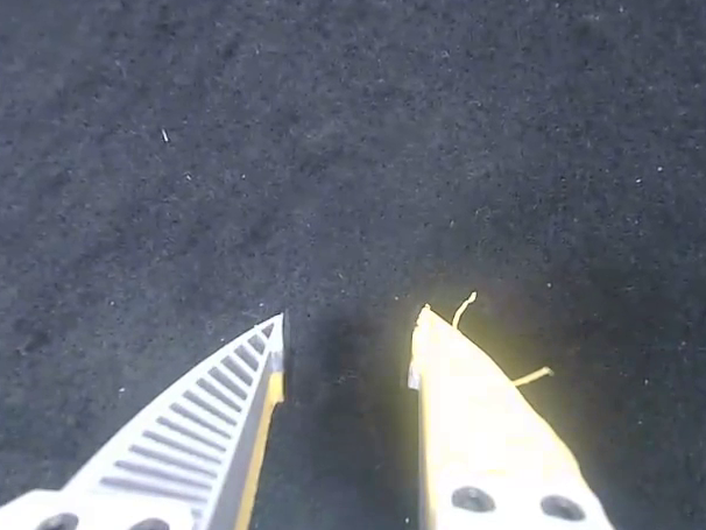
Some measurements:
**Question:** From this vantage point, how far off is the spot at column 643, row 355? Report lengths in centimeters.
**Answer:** 14.9

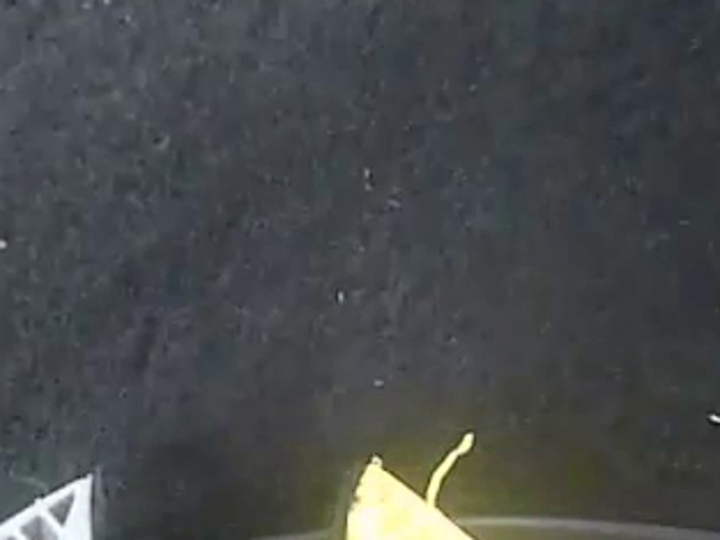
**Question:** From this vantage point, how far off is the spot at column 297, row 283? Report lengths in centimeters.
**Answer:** 12.8

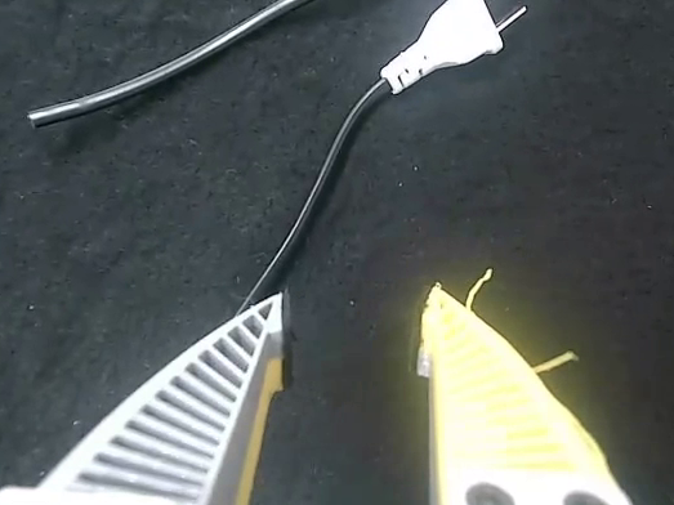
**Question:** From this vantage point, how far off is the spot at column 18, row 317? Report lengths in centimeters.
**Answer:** 16.0

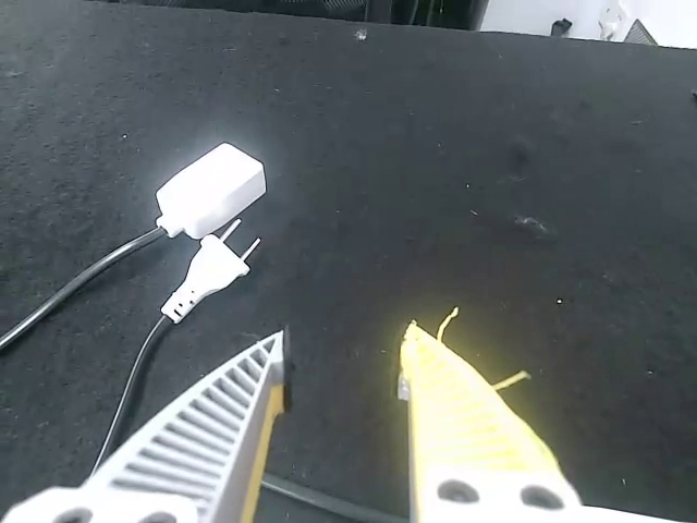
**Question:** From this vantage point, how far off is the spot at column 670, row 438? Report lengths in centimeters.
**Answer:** 19.2

